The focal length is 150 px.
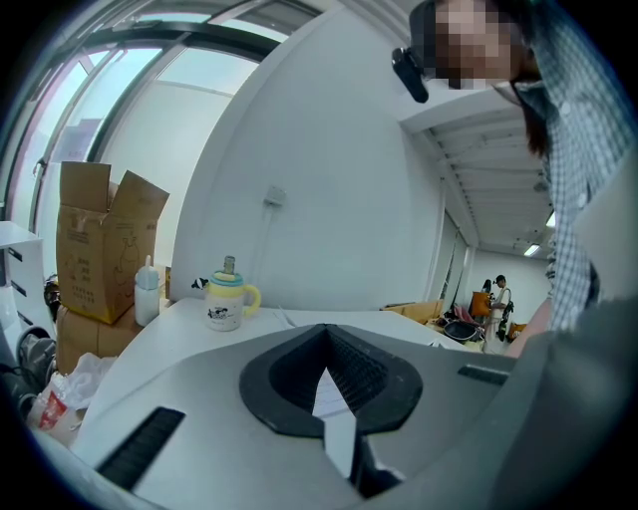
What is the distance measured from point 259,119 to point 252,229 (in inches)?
21.74

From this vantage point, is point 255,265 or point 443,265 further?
point 443,265

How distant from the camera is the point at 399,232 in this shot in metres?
1.166

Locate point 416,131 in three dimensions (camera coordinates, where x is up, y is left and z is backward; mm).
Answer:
(1248, -976, -1136)

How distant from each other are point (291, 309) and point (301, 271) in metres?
0.210

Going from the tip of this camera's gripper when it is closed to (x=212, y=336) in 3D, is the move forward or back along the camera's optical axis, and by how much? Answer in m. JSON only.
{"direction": "forward", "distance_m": 0.218}

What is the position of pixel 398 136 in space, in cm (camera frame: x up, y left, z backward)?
(105.3, -69.7, -106.8)

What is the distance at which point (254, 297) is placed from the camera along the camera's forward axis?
1.538ft

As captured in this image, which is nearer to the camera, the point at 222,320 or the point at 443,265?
the point at 222,320

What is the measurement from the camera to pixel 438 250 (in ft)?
5.433

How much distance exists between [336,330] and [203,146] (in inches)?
31.00

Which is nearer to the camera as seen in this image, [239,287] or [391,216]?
[239,287]

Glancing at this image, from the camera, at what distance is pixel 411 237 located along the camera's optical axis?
1286mm

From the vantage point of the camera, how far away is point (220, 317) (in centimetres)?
35.4

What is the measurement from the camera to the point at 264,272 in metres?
0.678

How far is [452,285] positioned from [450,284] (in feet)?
0.789

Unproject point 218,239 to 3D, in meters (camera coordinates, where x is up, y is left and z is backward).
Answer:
(0.058, 0.431, -0.564)

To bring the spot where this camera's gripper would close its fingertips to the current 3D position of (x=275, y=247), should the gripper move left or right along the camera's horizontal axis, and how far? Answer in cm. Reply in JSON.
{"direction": "left", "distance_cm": 22.2}

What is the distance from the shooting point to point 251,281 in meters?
0.653

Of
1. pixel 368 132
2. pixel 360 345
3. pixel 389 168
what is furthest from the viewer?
pixel 389 168

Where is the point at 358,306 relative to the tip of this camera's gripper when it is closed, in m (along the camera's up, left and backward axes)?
(-0.322, -0.256, -0.901)

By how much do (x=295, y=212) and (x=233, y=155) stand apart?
38.9 centimetres

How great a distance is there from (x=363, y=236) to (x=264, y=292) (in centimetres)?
67.7

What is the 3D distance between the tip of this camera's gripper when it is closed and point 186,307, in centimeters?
57.2

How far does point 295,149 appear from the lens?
0.668m

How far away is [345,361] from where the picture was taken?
80 mm

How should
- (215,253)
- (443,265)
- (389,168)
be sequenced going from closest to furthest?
(215,253)
(389,168)
(443,265)
